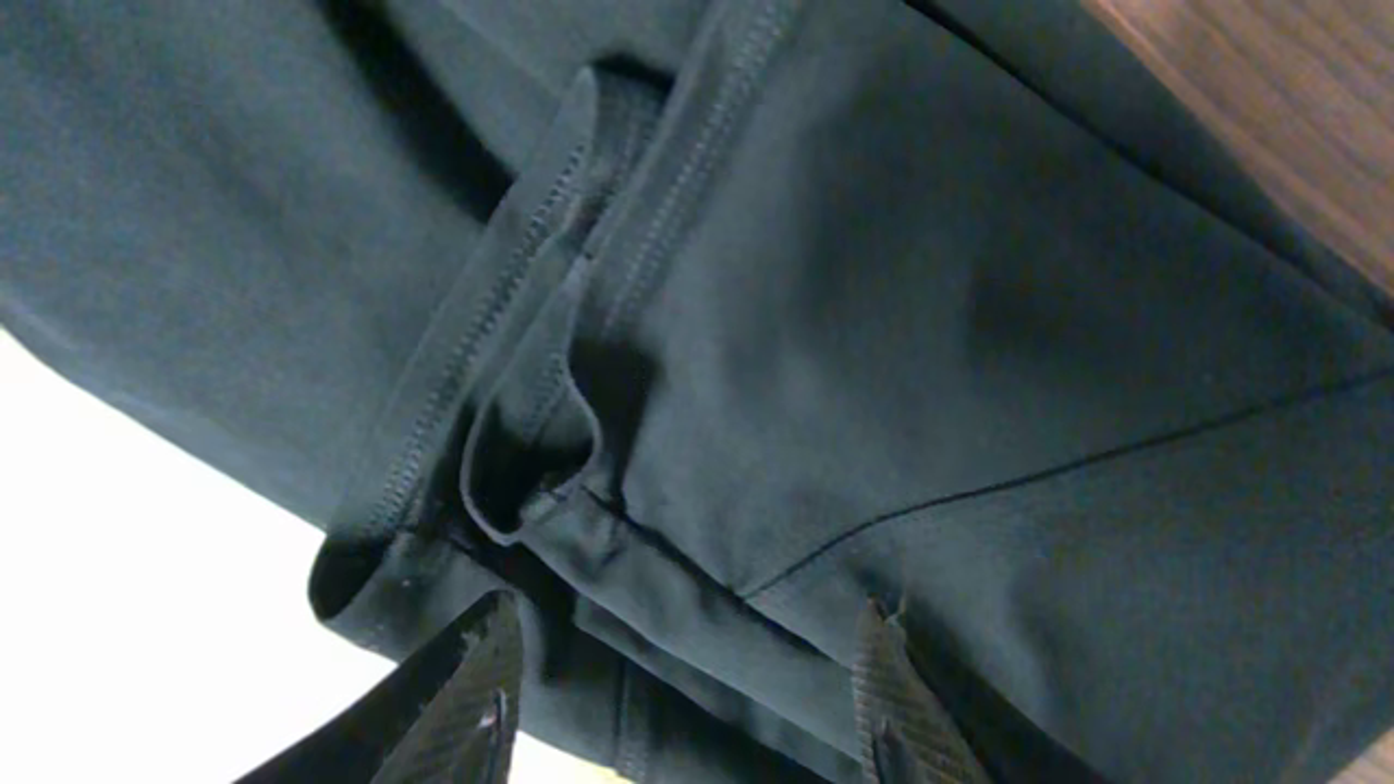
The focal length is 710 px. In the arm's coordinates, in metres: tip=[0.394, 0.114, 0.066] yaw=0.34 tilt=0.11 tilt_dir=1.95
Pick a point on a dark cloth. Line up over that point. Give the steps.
Dark cloth: pixel (728, 316)
Spot straight below the gripper: (692, 467)
Offset right in the picture: about 0.006 m
Offset up in the picture: about 0.033 m
Picture right, in the arm's axes = (cos(yaw), sin(yaw)) = (cos(0.34), sin(0.34)) = (0.943, 0.333)
Picture up, in the arm's axes = (-sin(yaw), cos(yaw)) = (-0.333, 0.943)
Move = offset right * picture right + offset up * picture up = 0.006 * (0.943, 0.333) + 0.033 * (-0.333, 0.943) = (-0.005, 0.033) m
New position = tip + move = (0.394, 0.114) + (-0.005, 0.033) = (0.389, 0.147) m
Length of the move = sqrt((-0.005)^2 + 0.033^2) = 0.033 m
Already lined up (within 0.02 m)? 0.033 >= 0.02, so no
